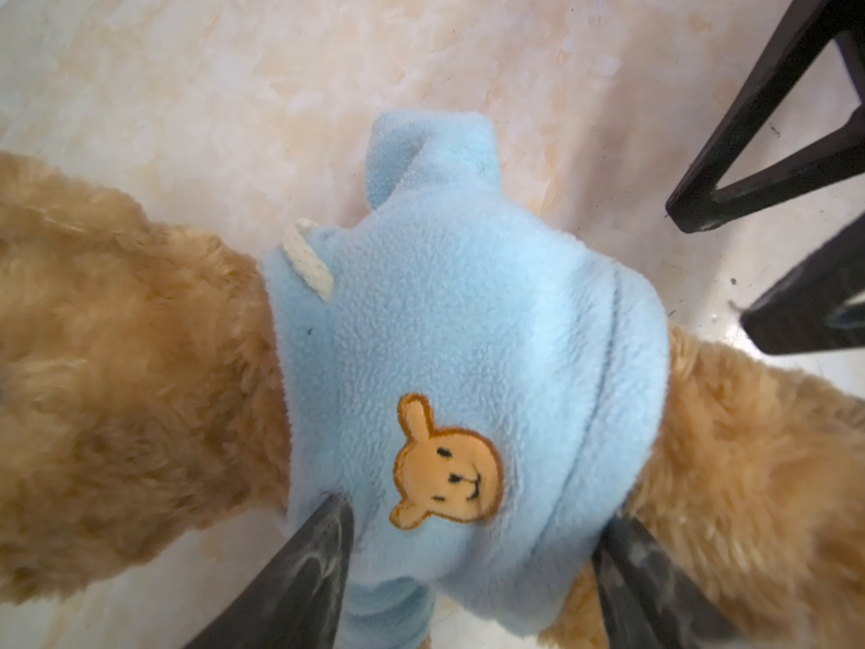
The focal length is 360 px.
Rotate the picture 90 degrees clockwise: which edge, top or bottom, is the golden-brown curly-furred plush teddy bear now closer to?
top
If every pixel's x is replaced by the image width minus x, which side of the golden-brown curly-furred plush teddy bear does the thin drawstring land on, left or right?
left
